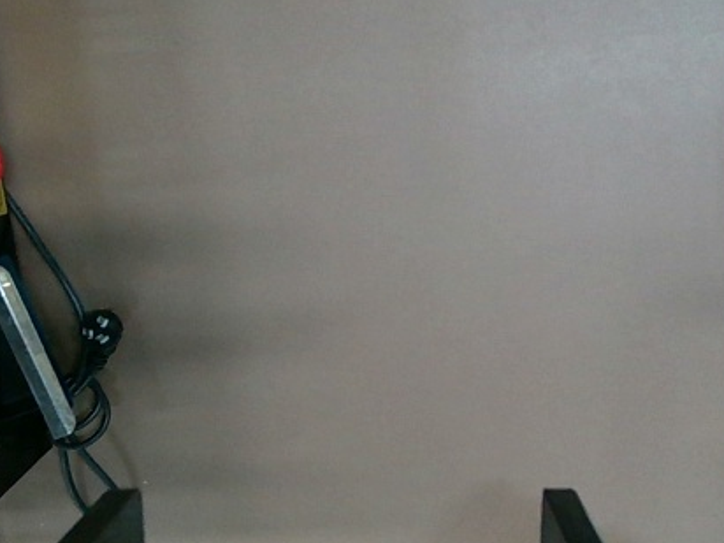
(1) Checking: how far is the point at (434, 241) from my camera right now?
Solution: about 60.6 cm
(2) please estimate depth for the point at (719, 51)
Solution: about 55.2 cm
(3) Between the point at (549, 58) and the point at (434, 241), what's the distance?
Solution: about 18.5 cm
(4) What distance is there between the point at (682, 167) and the point at (716, 192)?
Solution: about 3.8 cm
(5) Could you estimate how far the point at (682, 167) is from the camera?
Solution: about 57.6 cm
